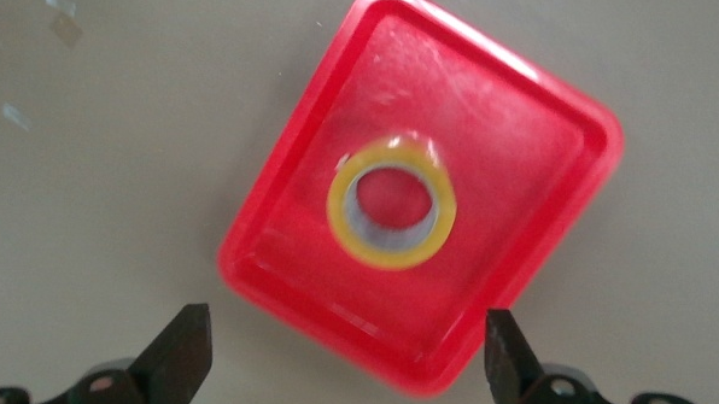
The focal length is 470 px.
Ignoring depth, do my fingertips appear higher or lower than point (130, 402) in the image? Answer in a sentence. The fingertips are higher in the image.
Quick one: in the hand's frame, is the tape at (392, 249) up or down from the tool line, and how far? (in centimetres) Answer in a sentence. The up/down move of the end effector in its own frame that lines it up with the tape at (392, 249) is 6.0 centimetres down.
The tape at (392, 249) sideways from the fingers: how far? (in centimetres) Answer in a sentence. The lateral offset of the tape at (392, 249) from the gripper fingertips is 2.2 centimetres right.
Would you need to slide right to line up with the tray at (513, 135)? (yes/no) yes
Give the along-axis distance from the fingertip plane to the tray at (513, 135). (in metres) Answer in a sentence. Along the gripper's pointing direction, the tray at (513, 135) lies ahead of the fingertips by 0.272 metres.
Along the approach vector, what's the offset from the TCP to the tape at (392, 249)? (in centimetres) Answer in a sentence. The forward offset of the tape at (392, 249) from the gripper's fingertips along the tool axis is 25.2 centimetres.
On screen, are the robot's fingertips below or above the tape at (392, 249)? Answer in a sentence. In the photo, the robot's fingertips are below the tape at (392, 249).
